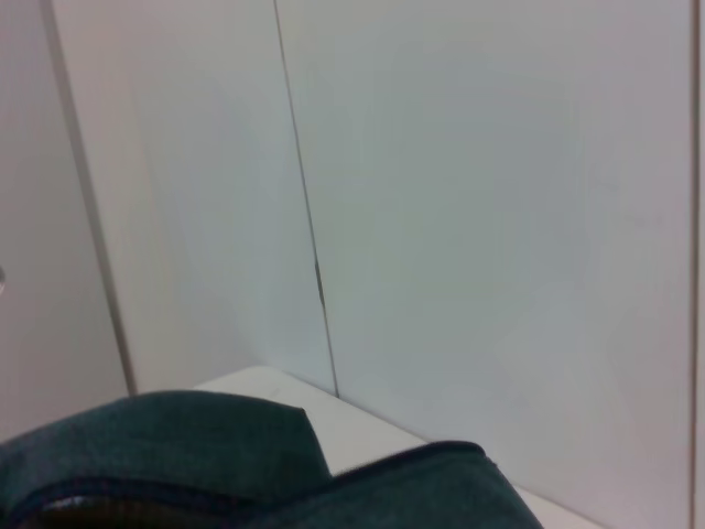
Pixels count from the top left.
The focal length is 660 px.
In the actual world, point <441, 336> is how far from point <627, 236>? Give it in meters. 0.189
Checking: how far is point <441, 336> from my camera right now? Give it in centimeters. 53.9
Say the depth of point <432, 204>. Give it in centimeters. 50.5
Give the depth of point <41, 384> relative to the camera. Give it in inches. 55.2
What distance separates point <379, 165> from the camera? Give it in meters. 0.540
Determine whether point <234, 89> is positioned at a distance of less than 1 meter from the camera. Yes.
